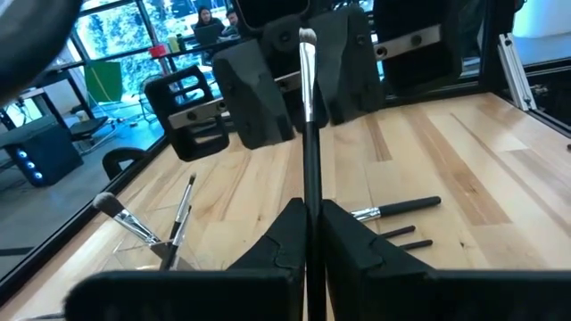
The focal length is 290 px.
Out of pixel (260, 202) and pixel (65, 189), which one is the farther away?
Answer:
pixel (65, 189)
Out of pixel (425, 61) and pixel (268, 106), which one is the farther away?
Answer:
pixel (425, 61)
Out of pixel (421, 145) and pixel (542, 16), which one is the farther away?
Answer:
pixel (542, 16)
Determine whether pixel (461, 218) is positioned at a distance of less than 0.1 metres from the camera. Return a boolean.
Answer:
false
